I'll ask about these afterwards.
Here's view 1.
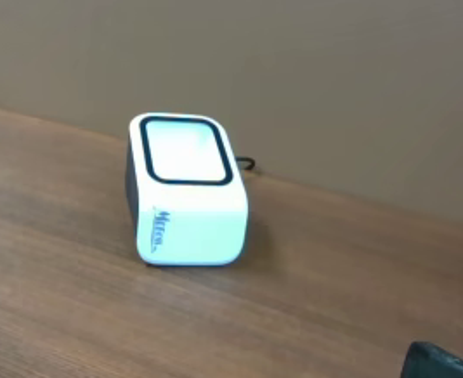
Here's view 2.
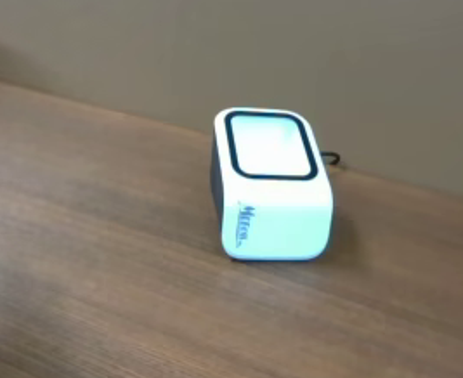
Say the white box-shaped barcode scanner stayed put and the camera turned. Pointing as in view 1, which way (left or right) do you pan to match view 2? left
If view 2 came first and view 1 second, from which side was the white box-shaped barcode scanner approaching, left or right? right
